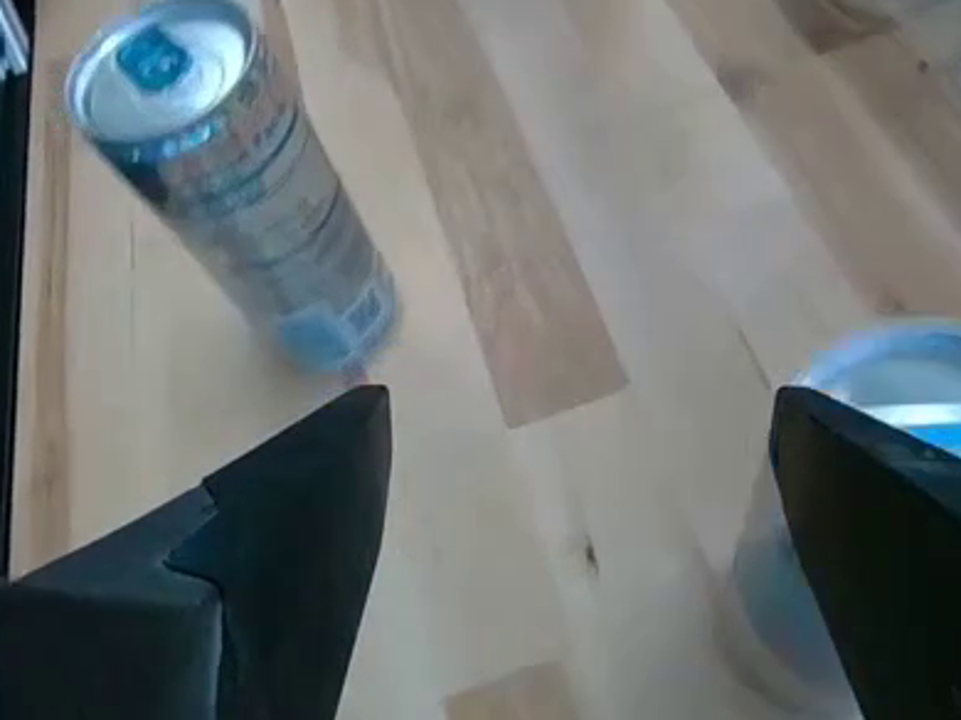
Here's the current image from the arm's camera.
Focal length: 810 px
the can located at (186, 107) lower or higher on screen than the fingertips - higher
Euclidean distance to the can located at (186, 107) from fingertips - 13.8 cm
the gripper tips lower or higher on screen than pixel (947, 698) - higher
